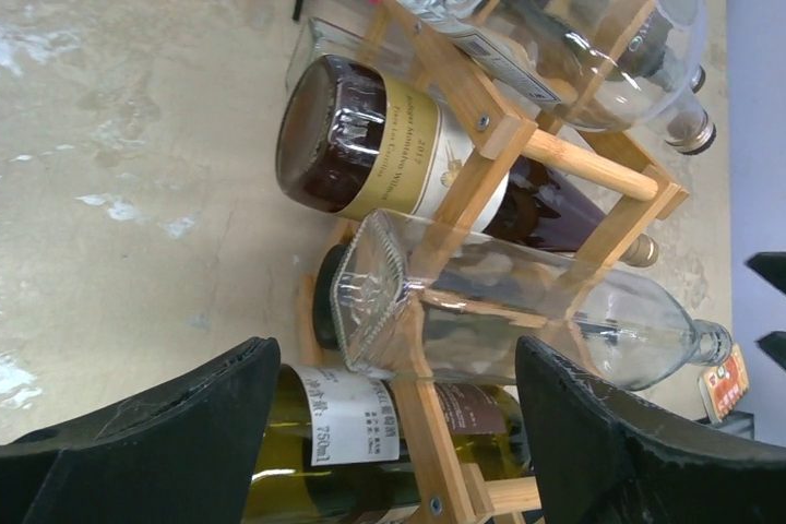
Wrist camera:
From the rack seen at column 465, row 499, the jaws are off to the left as seen in the photo.
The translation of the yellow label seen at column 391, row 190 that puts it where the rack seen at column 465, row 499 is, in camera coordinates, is 0.030 m right, 0.123 m down and 0.046 m back.
